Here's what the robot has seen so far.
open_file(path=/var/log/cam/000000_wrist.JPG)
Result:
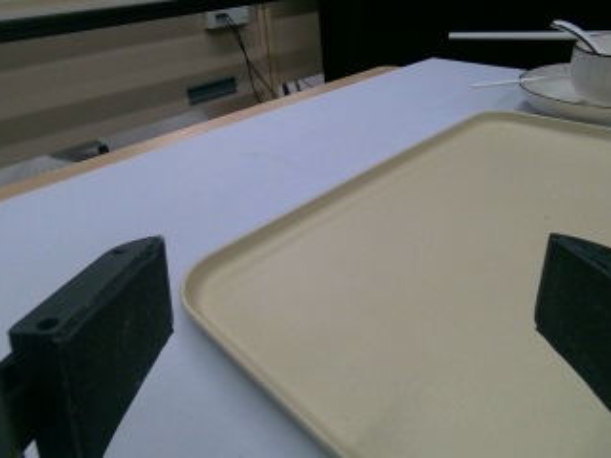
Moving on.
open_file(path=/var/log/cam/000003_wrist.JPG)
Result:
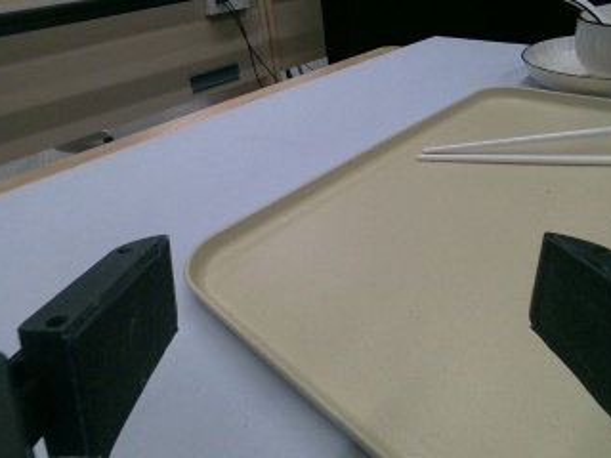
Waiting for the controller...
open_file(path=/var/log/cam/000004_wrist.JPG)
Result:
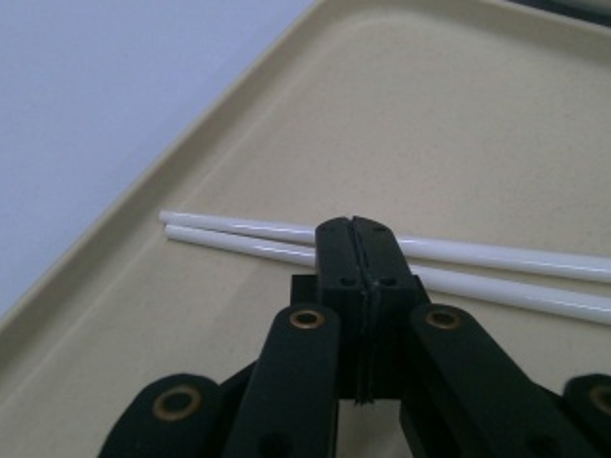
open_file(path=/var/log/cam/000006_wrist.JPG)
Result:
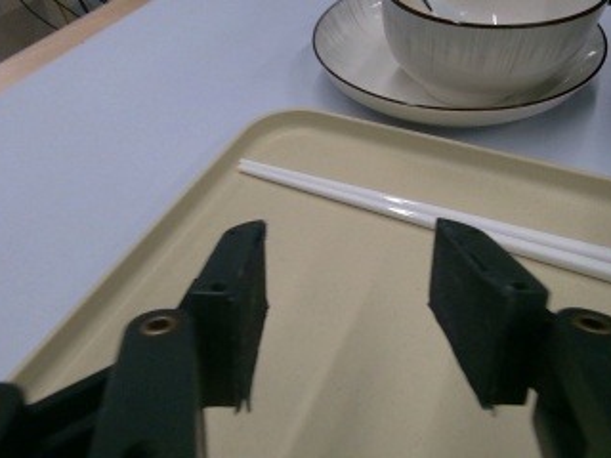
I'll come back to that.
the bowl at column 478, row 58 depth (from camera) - 19 cm
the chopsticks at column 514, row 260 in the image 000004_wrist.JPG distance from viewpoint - 11 cm
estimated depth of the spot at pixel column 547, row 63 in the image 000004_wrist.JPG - 14 cm
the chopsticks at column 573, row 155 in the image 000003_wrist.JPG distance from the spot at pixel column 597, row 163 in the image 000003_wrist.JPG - 2 cm
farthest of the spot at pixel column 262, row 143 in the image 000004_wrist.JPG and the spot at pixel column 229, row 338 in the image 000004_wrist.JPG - the spot at pixel column 262, row 143 in the image 000004_wrist.JPG
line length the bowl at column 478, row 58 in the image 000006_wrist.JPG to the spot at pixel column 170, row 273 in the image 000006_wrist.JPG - 18 cm
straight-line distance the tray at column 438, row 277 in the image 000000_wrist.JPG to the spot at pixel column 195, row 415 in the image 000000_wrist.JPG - 14 cm
